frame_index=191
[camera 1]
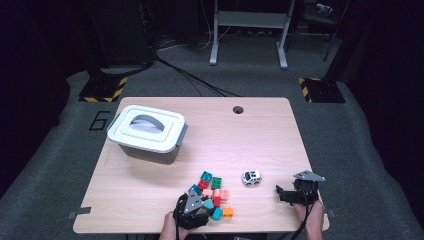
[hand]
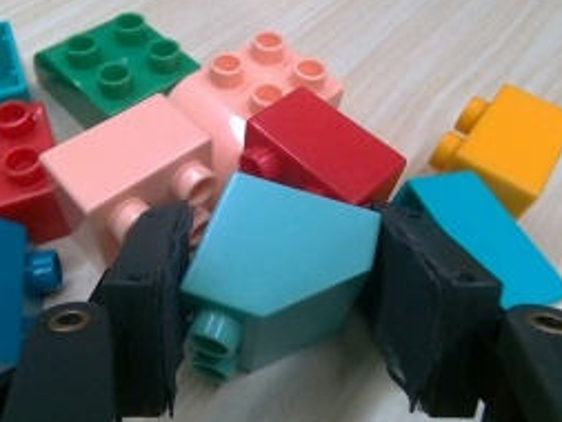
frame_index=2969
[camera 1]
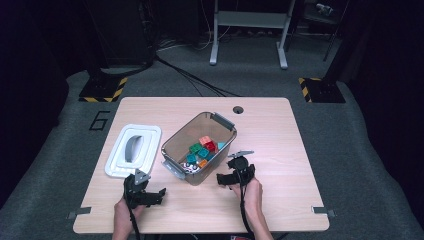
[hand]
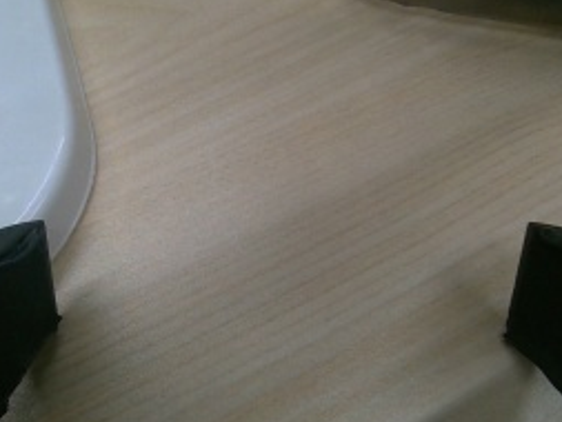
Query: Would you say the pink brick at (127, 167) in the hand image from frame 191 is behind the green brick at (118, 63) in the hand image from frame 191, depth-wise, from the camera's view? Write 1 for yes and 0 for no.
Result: 0
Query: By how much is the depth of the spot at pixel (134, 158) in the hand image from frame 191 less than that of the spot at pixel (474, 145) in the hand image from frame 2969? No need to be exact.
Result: 3 centimetres
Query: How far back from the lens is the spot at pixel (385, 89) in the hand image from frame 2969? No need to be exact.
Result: 13 centimetres
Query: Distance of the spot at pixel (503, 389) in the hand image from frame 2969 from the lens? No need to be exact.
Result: 10 centimetres
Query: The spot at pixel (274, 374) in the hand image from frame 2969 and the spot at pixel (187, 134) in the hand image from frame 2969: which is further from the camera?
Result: the spot at pixel (187, 134) in the hand image from frame 2969
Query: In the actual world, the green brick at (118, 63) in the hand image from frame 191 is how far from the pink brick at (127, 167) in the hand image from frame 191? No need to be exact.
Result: 5 centimetres
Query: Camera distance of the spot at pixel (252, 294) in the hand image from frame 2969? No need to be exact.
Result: 10 centimetres
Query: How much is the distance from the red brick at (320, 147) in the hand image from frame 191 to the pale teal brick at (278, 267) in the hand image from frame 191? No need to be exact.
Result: 4 centimetres
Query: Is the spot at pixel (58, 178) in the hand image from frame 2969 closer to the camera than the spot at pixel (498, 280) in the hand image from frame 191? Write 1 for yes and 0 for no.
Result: 0
